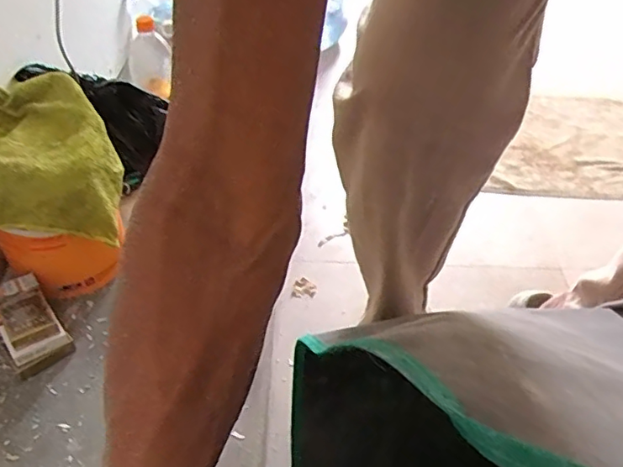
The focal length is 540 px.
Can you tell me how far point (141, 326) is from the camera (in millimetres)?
242

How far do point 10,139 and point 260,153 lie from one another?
0.479 meters

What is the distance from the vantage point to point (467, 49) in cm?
33.7

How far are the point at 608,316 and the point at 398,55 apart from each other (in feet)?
1.104

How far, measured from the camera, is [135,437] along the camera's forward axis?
247mm

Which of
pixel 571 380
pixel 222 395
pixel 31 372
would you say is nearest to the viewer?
pixel 222 395

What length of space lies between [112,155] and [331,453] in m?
0.420

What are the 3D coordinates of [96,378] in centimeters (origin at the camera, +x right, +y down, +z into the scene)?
(-23.9, 16.1, 56.9)

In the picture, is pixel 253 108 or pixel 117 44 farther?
pixel 117 44

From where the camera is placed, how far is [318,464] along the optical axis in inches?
22.11

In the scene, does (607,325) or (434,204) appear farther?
(607,325)

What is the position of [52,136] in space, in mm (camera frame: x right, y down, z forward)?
(-291, -108, 603)

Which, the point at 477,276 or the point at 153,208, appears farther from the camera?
the point at 477,276

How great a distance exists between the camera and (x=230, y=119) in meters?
0.216

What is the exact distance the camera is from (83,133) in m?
0.604

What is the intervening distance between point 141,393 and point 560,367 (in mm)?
232

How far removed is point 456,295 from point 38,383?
583 millimetres

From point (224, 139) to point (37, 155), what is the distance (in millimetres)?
436

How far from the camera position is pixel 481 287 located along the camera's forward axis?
2.725 feet

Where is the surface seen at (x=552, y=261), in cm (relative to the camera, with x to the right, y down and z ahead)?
(36.7, 4.7, 85.8)

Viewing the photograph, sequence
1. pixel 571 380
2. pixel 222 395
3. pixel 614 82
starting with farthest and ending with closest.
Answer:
pixel 614 82
pixel 571 380
pixel 222 395

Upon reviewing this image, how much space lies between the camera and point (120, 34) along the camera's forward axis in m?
1.097

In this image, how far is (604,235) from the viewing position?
92.8cm
